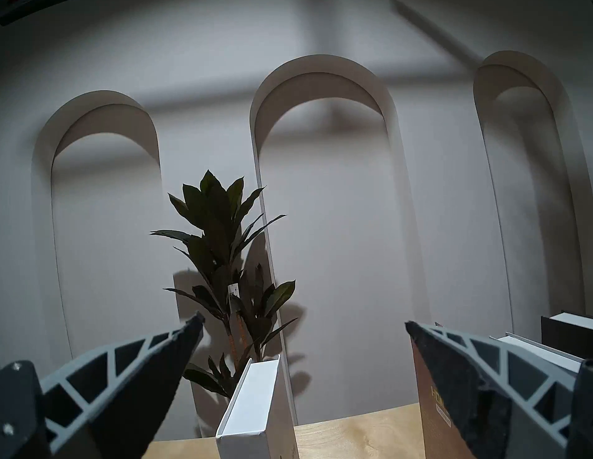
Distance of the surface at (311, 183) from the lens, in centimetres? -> Depth: 176.2 centimetres.
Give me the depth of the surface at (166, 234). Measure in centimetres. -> Depth: 130.5 centimetres.
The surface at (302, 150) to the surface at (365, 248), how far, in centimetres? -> Just about 67.7 centimetres.
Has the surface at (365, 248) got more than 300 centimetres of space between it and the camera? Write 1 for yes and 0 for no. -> 0
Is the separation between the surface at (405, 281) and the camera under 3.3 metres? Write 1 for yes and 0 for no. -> 1
